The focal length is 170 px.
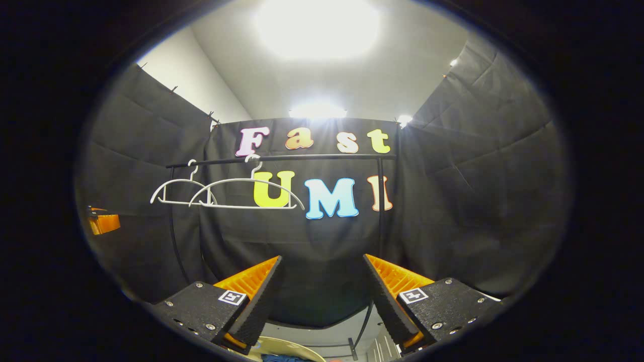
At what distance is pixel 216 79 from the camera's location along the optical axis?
1.464 metres

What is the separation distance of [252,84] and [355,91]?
180.7 centimetres

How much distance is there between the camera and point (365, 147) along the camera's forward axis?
51.62 inches

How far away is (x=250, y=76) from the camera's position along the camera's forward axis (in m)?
1.801

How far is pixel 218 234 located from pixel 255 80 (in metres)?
2.559

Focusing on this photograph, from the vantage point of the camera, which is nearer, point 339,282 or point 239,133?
point 339,282

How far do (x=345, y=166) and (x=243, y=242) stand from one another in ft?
3.283

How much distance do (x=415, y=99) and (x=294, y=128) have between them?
8.492 feet

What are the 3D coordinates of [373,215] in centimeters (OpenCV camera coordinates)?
(36.2, 25.3, 108.4)

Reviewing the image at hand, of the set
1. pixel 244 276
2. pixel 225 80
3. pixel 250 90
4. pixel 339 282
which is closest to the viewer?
pixel 244 276

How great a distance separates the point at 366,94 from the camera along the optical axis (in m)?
2.433

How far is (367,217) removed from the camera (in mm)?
1075

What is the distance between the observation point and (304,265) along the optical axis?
3.046 feet

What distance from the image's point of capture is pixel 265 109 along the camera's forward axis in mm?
2901

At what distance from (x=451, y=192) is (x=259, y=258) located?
49.13 inches

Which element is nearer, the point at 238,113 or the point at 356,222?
the point at 356,222

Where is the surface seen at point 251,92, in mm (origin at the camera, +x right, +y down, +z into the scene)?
(-1269, -1866, 2237)

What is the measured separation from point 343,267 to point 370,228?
360 mm

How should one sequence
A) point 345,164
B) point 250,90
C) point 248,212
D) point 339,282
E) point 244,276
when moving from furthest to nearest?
point 250,90 → point 345,164 → point 248,212 → point 339,282 → point 244,276

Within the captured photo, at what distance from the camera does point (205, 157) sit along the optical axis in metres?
1.175

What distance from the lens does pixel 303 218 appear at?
1.057m

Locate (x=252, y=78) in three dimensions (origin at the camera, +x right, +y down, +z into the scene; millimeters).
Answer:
(-1128, -1927, 1860)

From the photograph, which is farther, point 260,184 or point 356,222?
point 260,184
